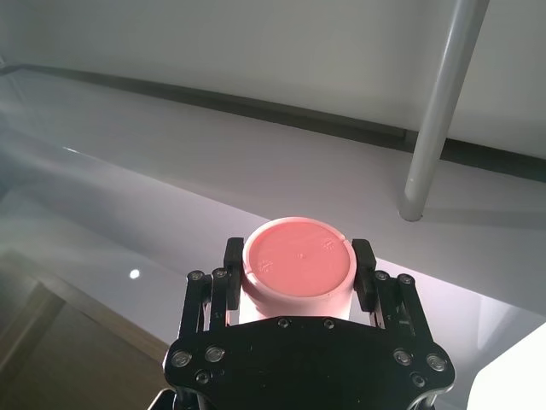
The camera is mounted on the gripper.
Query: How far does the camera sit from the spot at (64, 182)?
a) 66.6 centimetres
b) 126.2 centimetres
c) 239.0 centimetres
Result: b
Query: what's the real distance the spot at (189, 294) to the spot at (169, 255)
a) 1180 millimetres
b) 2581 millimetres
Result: a
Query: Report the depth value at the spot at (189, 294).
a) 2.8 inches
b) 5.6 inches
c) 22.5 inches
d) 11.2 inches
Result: b
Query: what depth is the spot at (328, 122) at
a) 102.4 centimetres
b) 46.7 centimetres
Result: a
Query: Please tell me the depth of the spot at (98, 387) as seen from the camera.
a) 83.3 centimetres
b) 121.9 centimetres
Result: b
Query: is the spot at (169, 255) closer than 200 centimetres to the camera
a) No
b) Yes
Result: b
